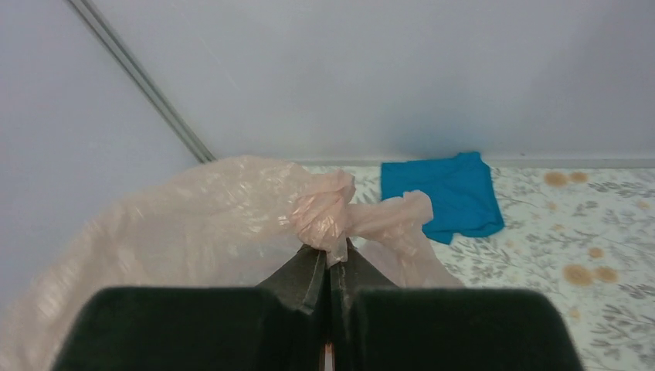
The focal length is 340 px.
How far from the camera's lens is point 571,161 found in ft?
2.202

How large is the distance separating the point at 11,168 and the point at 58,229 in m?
0.134

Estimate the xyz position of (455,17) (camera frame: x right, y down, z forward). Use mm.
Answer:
(196, -270, 521)

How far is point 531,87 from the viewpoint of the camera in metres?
0.582

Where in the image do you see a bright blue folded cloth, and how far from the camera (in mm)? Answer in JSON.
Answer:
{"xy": [448, 193], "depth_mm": 685}

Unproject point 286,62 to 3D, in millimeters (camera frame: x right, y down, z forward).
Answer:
(-87, -252, 661)

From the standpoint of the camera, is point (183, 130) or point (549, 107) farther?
point (183, 130)

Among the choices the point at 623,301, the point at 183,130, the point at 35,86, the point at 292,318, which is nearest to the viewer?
the point at 292,318

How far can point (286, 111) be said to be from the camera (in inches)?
30.13

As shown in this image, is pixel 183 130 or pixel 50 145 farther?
pixel 183 130

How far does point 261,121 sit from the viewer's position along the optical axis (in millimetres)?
815

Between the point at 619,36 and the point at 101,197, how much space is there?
0.975m

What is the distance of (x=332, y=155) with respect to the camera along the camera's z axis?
84.9cm

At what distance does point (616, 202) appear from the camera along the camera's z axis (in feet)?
1.958

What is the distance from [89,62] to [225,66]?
0.273 meters

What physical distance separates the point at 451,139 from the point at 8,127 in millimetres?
822

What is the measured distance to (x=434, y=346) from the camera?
3.0 centimetres

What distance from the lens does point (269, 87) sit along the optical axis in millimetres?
721
